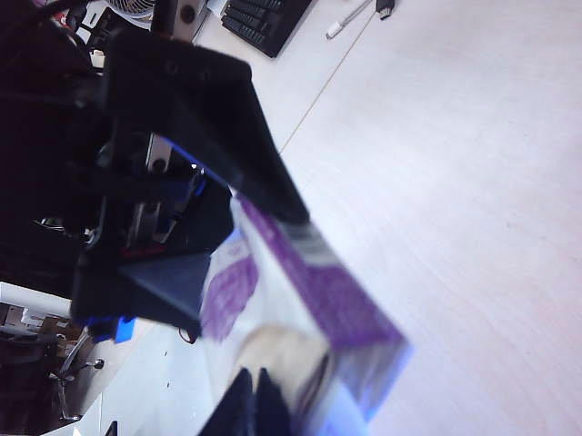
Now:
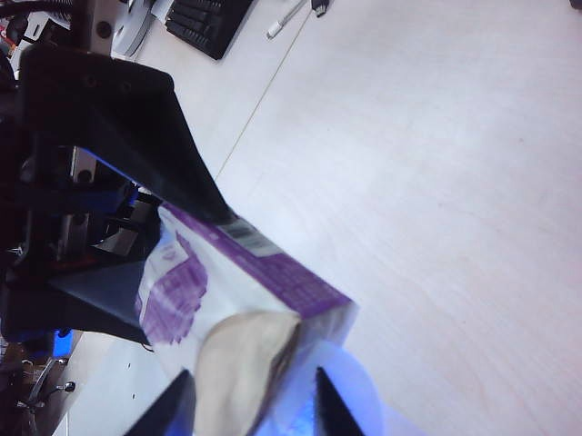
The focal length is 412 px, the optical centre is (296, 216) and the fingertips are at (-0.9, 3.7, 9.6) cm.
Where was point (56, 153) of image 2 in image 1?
[131, 140]
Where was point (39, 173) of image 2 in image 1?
[116, 159]
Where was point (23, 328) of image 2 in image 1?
[91, 312]
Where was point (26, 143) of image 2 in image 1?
[105, 128]
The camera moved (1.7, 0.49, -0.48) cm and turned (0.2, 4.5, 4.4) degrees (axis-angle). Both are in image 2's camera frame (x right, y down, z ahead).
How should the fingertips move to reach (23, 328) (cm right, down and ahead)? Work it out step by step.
Match in image 1: (91, 312)
Lens distortion: small
Without the rotation = (91, 312) rotated by (-0.2, -4.5, -4.4) degrees = (57, 335)
Parallax in x = 57 - 23 = 34 px
Pixels from centre = 57 - 296 = -239 px
Depth = (focal length × move right - pixels from centre × move ahead) / parallax = (412 × 1.7 - (-239) × (-0.48)) / 34 = (700.4 - 114.72) / 34 = 585.68 / 34 = 17.2 cm
Right of the camera = (x - centre x) × depth / focal length = (23 - 296) × 17.2 / 412 = -11.4 cm
Down from the camera = (y - centre y) × depth / focal length = (328 - 216) × 17.2 / 412 = 4.7 cm
From the fingertips = (right, down, depth) - fingertips = (-11.4, 4.7, 17.2) - (-0.9, 3.7, 9.6) = (-10.5, 1.0, 7.6) cm
Is that point where the fingertips would close? no
